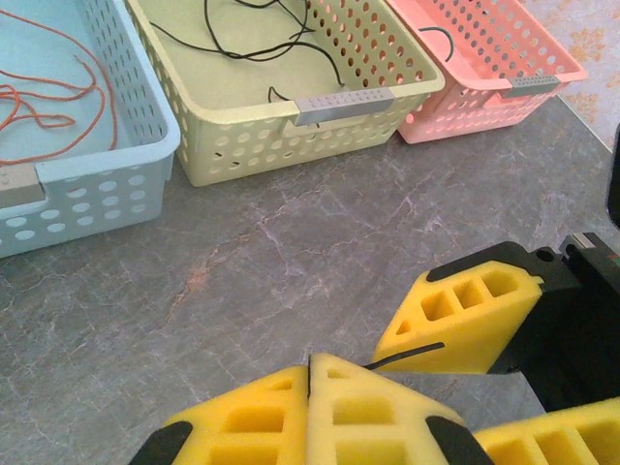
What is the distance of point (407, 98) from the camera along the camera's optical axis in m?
0.297

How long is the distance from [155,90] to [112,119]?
4.00 inches

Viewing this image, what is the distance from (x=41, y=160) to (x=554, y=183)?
0.488m

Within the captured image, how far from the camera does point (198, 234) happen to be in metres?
0.260

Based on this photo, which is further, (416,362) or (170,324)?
(170,324)

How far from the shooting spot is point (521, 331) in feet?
0.475

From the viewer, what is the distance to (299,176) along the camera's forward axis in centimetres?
31.3

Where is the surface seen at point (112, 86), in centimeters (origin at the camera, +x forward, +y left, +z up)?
(28.6, 14.5, 11.1)

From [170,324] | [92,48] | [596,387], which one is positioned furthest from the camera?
[92,48]

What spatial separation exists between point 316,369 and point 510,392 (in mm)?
261

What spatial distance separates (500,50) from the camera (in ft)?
1.497

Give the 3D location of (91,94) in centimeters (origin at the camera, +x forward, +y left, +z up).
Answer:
(28.3, 16.0, 10.4)

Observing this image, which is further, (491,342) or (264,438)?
(491,342)

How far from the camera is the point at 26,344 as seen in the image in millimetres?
199

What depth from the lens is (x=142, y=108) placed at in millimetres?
226

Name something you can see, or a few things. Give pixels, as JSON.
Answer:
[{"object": "black strand", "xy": [426, 348]}]

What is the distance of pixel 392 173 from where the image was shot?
0.350 metres

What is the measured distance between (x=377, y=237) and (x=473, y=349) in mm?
167
